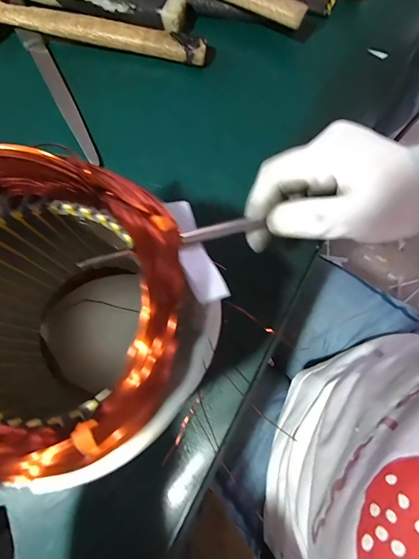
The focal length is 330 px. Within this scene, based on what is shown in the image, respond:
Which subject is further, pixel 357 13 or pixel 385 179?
pixel 357 13

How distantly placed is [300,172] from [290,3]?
0.257 meters

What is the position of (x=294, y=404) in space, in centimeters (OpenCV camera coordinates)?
(10.5, 15.5, 41.4)

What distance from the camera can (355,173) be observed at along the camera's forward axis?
0.614ft

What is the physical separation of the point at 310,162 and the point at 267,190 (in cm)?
2.8

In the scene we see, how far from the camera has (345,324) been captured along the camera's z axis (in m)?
0.477

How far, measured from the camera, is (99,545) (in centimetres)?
35.4

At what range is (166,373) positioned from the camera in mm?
151

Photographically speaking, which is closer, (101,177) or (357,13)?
(101,177)

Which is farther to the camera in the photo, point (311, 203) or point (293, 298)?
point (293, 298)

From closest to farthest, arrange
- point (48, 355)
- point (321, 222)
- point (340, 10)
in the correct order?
point (321, 222), point (48, 355), point (340, 10)

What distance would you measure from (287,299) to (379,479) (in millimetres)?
153

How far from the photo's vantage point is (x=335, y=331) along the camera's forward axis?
1.588ft

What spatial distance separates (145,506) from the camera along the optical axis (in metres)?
0.423

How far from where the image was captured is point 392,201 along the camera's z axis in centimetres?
18.6

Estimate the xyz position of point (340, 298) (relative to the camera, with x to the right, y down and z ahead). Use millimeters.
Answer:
(196, 28, 498)

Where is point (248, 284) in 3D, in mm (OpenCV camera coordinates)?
(36, 5, 302)

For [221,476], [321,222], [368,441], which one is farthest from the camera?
[221,476]

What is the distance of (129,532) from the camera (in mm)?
388

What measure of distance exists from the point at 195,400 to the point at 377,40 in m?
0.434

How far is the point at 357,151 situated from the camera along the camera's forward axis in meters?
0.187

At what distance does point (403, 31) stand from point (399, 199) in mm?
313

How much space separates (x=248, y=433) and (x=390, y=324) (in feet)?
0.820
